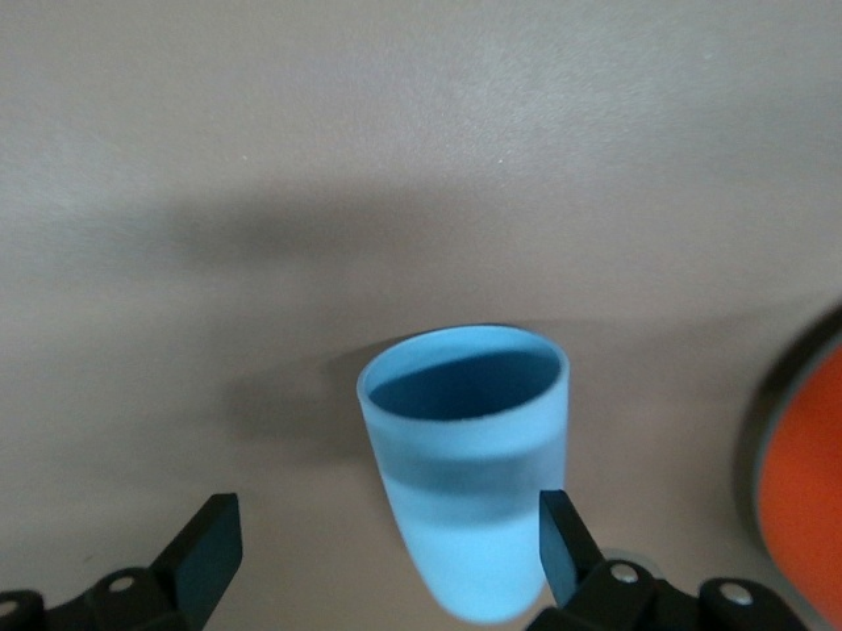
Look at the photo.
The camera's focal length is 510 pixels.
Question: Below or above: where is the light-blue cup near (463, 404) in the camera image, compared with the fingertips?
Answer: Above.

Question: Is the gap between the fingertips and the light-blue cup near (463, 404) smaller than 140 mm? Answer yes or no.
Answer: Yes.

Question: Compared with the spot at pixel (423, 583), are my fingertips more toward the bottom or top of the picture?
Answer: Top.

